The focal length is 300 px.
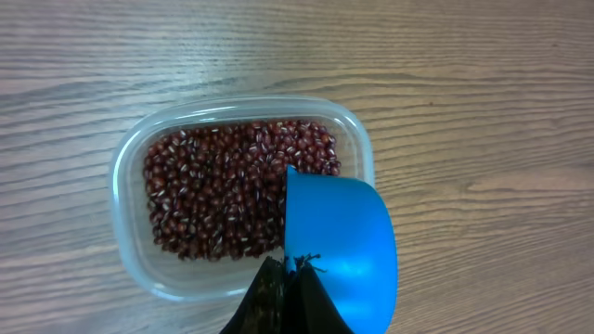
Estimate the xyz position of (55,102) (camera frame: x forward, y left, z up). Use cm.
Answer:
(20.4, 16.3, 4.3)

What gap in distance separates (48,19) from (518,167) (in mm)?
465

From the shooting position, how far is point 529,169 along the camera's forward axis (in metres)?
0.359

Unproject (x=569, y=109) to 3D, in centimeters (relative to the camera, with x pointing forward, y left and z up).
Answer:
(36.8, -33.9, 6.9)

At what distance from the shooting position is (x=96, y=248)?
223 mm

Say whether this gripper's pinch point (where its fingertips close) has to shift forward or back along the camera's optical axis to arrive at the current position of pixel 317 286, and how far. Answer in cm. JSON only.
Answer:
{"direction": "back", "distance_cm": 2.3}

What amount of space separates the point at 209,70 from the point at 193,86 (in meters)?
0.017

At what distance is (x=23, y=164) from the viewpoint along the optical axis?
203 mm

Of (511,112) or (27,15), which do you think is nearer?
(27,15)

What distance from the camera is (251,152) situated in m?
0.205

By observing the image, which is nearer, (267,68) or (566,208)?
(267,68)

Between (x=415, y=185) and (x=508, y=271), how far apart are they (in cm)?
19.0

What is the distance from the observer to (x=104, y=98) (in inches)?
8.37

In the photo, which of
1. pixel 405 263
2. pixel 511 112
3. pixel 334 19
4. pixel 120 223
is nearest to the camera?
pixel 120 223

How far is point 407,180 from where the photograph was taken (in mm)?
304

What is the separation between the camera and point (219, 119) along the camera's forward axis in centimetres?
17.4

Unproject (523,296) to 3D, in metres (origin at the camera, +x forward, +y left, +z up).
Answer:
(0.384, -0.296, -0.169)

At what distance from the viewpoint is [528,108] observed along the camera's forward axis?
1.135 feet

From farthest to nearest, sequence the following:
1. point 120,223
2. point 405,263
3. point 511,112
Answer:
point 511,112 → point 405,263 → point 120,223

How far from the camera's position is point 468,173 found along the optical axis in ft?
1.079

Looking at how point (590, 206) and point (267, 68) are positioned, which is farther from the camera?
point (590, 206)

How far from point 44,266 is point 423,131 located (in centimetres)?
34.0

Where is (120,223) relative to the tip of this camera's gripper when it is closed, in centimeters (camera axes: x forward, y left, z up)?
(6.5, 9.3, 0.4)

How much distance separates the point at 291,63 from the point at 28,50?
182 millimetres

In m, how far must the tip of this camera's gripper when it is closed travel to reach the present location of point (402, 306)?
0.283

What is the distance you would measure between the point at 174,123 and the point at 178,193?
0.177 ft

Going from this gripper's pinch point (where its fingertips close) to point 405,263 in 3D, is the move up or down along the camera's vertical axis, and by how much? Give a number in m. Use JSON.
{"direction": "down", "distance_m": 0.068}
